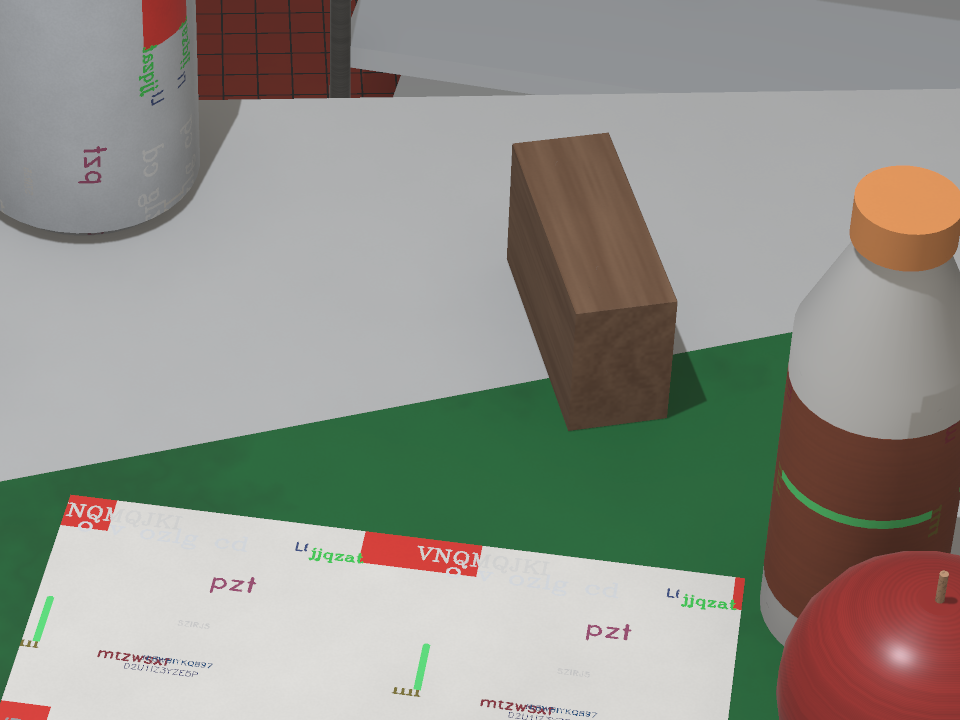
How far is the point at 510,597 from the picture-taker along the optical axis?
3.411 feet

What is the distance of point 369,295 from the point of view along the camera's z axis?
114.4 cm

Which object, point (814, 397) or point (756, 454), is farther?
point (756, 454)

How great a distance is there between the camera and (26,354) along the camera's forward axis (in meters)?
1.12

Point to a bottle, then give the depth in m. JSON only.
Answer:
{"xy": [870, 397], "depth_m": 0.950}

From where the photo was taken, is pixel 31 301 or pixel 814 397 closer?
pixel 814 397

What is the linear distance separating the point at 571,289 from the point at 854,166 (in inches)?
6.85

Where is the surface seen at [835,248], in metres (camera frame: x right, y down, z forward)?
(0.121, -0.038, 1.170)

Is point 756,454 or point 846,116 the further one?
point 846,116

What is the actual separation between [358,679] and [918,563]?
17.2 cm

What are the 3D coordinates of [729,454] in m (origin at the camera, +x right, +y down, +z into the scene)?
(0.079, 0.030, 1.090)

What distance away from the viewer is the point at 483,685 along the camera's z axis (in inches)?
39.85

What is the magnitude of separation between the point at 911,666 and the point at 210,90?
1503mm

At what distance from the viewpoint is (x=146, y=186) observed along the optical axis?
45.29 inches

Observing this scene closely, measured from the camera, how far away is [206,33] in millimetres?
2424

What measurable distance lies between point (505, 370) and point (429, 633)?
12.2cm

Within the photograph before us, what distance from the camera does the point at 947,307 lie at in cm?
94.5

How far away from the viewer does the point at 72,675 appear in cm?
101.0
